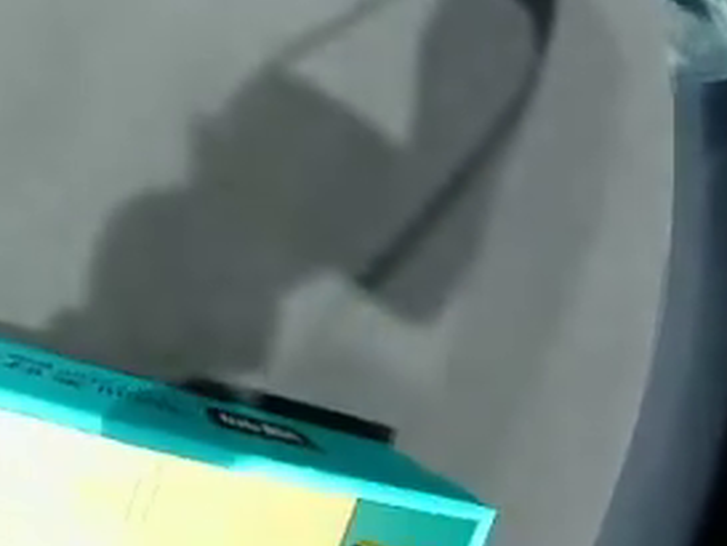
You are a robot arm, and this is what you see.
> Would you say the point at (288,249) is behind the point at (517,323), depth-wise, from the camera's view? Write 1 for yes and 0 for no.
0
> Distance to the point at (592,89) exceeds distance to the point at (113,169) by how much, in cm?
16.1
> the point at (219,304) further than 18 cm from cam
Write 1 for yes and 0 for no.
1
